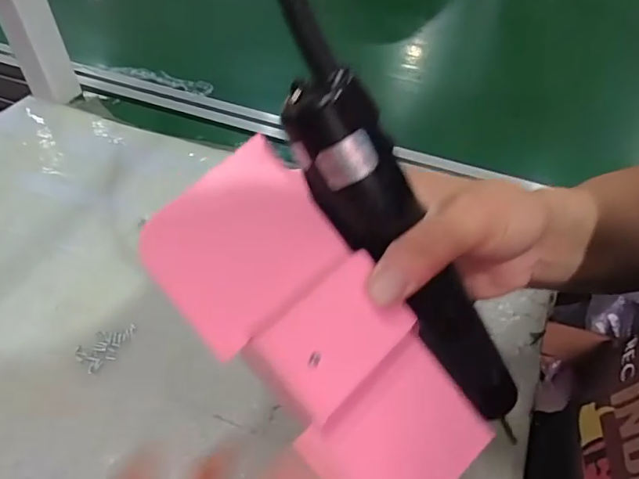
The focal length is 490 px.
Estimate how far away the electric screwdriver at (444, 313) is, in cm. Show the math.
Opposite edges: (331, 79), (513, 440)
True size across the view: about 19.2 cm
Apparent size = sqrt((513 - 331)^2 + (440 - 79)^2) = 404 px
Depth = focal length * true size / apparent size = 490 * 19.2 / 404 = 23.3 cm
